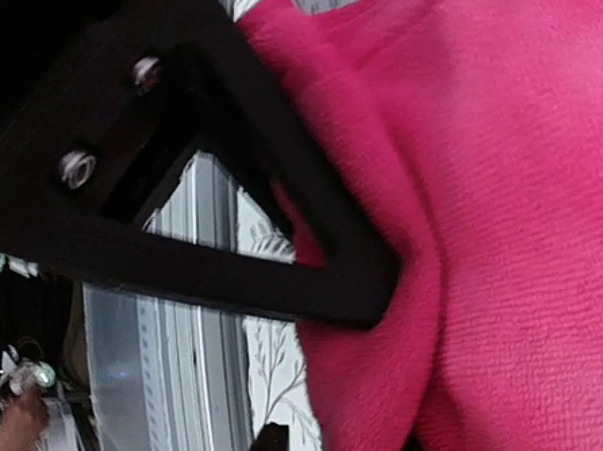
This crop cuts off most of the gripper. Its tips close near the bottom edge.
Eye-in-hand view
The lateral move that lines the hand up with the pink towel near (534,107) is 31 mm to the right.
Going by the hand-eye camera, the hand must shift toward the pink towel up.
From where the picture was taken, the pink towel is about 67 mm away.
